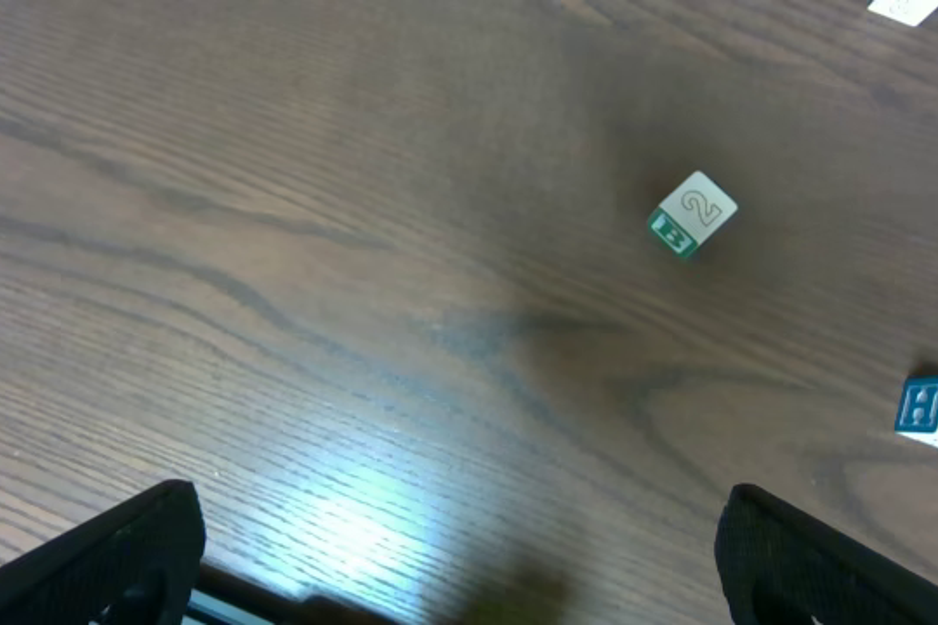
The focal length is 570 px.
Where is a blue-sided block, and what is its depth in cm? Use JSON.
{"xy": [926, 389], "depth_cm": 28.6}
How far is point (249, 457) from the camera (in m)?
0.317
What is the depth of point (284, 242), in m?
0.338
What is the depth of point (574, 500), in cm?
30.2
